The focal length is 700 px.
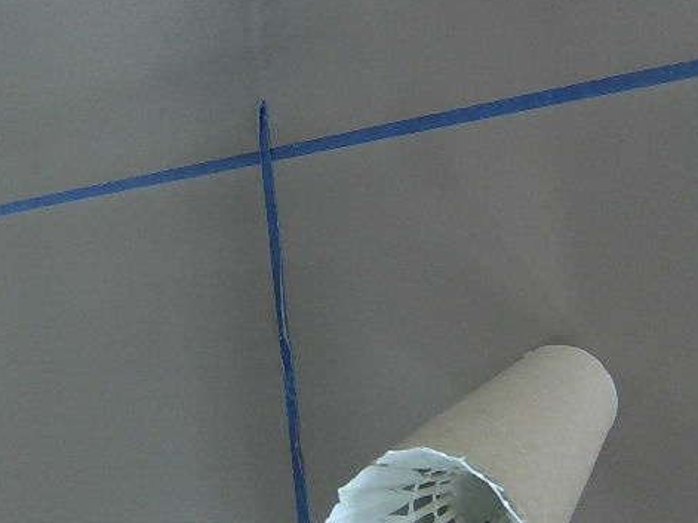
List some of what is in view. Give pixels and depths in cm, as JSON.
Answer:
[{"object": "bucket", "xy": [529, 436], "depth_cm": 25.9}]

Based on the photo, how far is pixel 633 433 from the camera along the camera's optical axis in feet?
1.322

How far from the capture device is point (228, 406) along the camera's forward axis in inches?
21.24

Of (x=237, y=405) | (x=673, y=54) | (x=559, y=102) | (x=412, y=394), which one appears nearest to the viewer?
(x=673, y=54)

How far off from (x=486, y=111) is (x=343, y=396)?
0.713ft

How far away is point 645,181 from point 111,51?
432 mm

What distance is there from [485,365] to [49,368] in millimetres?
402

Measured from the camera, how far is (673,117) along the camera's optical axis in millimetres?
388

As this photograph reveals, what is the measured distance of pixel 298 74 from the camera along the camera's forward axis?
1.646ft

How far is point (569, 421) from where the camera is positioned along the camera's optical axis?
0.302 metres

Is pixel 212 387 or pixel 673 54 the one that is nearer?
pixel 673 54

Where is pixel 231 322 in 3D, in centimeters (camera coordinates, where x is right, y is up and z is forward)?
(-8.9, -4.6, 53.6)

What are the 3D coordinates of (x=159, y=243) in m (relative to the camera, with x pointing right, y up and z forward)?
(-0.152, 0.014, 0.567)

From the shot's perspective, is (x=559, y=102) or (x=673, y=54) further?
(x=559, y=102)

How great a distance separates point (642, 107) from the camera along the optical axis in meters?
0.395

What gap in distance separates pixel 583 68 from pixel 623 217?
91 mm

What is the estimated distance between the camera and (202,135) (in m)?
0.544

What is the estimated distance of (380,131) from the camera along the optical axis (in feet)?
1.553
